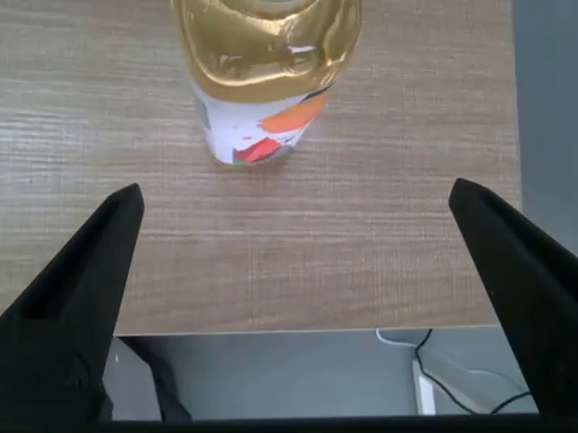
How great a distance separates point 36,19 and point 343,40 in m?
0.237

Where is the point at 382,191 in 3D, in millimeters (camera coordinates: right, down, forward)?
(67, -18, 287)

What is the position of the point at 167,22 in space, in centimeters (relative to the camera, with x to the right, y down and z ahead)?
(-8.6, -13.8, 27.3)

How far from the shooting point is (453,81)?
30.3 centimetres

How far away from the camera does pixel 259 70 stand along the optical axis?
0.451 ft

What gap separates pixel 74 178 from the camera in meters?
0.252

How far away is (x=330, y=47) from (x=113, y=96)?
18.3 cm

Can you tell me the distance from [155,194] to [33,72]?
118 millimetres

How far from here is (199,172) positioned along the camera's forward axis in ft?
0.875

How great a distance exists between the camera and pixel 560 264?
88mm

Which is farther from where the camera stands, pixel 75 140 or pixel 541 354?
pixel 75 140

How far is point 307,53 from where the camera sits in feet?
0.450

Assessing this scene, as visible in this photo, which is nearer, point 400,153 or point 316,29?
point 316,29

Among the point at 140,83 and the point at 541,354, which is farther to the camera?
the point at 140,83

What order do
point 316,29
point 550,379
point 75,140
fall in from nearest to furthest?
point 550,379 → point 316,29 → point 75,140

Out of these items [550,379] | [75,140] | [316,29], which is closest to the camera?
[550,379]

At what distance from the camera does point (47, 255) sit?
244 millimetres

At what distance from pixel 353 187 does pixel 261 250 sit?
0.079 metres

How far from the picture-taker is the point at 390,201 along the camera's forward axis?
0.288m

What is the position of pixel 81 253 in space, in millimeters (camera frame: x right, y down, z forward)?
(-48, 8, 88)

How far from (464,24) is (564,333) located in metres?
0.300

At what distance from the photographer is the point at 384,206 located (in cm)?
28.7
